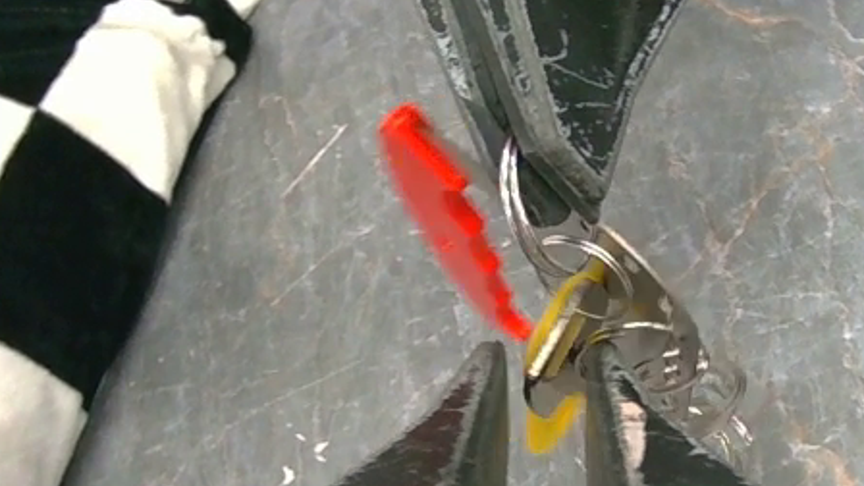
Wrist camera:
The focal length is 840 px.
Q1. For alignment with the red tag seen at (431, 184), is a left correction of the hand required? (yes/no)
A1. yes

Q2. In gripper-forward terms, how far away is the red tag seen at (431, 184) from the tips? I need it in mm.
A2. 35 millimeters ahead.

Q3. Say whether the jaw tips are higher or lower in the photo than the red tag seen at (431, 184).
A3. In the photo, the jaw tips appear lower than the red tag seen at (431, 184).

